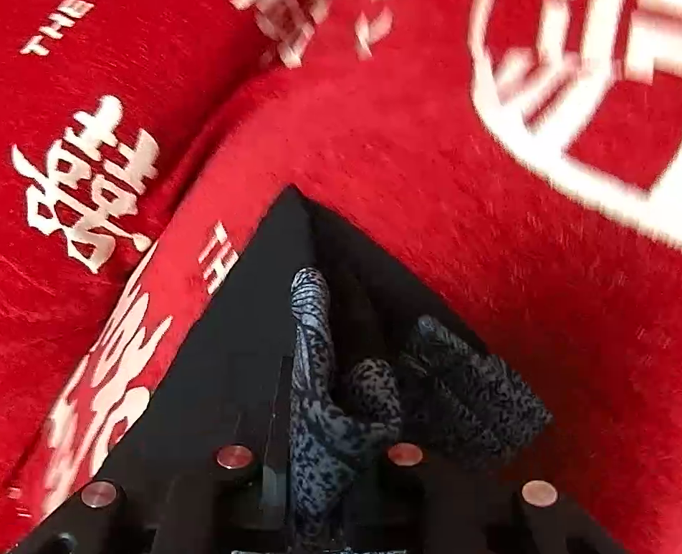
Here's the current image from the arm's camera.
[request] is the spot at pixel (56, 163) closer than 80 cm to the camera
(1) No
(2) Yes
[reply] 2
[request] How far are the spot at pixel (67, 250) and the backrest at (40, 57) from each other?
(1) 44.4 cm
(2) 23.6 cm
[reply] 2
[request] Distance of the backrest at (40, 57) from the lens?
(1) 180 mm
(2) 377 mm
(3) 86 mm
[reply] 2
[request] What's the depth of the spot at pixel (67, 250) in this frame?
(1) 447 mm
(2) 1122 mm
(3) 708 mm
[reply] 1
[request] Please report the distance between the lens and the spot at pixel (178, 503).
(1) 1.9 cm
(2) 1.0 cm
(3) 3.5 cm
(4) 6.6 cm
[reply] 4
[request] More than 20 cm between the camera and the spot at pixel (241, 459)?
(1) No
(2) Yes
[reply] 1
